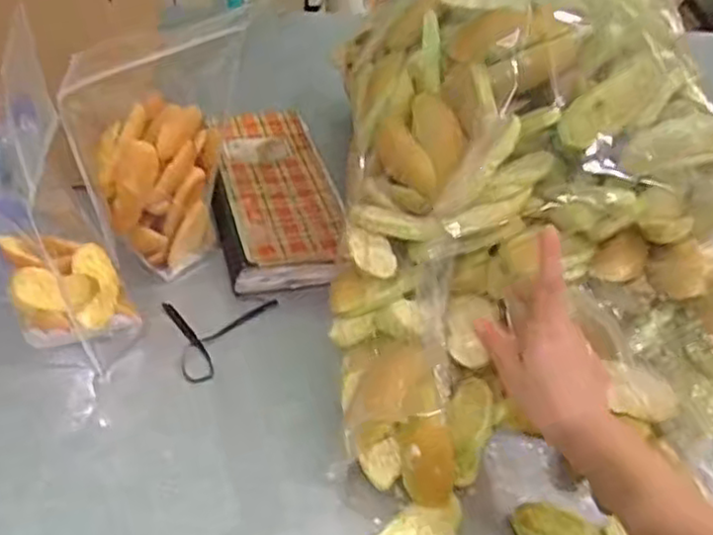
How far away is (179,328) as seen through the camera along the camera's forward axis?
0.64 m

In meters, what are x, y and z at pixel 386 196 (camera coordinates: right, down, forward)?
(0.025, -0.062, 0.610)

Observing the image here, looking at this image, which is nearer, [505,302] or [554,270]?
[554,270]

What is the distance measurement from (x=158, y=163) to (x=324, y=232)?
192mm

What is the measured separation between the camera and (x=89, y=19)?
33.46 inches

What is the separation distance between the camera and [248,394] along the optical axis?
23.38 inches

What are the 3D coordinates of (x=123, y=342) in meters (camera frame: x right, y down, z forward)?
(-0.218, 0.071, 0.624)

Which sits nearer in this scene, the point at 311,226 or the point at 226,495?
the point at 226,495

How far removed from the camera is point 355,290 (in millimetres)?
580

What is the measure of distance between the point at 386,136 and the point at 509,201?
11.8cm

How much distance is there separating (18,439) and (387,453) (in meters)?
0.30

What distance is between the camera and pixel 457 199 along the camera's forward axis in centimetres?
58.3

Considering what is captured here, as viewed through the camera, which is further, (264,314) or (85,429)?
(264,314)

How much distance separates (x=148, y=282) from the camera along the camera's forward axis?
0.68 meters

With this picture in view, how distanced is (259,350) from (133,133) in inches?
8.95

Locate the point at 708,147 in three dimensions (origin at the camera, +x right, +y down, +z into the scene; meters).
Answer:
(0.280, -0.096, 0.594)

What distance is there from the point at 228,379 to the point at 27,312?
0.19m

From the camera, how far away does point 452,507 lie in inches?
20.66

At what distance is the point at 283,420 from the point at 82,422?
0.17 metres

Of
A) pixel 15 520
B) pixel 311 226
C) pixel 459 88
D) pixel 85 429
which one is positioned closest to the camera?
pixel 15 520

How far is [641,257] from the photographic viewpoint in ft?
1.94

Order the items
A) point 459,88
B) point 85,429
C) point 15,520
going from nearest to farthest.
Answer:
point 15,520 → point 85,429 → point 459,88

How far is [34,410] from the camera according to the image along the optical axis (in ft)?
1.84
